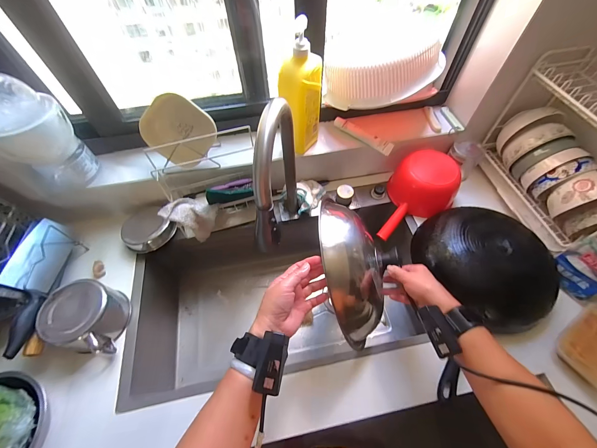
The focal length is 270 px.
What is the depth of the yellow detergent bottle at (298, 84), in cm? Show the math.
Edges: (303, 14), (296, 154)
Physical size: about 32.1 cm
Size in pixels = sqrt((303 - 296)^2 + (154 - 14)^2) = 140 px
Depth = focal length * physical size / size in pixels = 270 * 32.1 / 140 = 61.9 cm
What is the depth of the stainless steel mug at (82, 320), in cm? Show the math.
Edges: (36, 316), (130, 316)
Physical size: about 19.8 cm
Size in pixels = 130 - 36 = 94 px
Depth = focal length * physical size / size in pixels = 270 * 19.8 / 94 = 56.9 cm
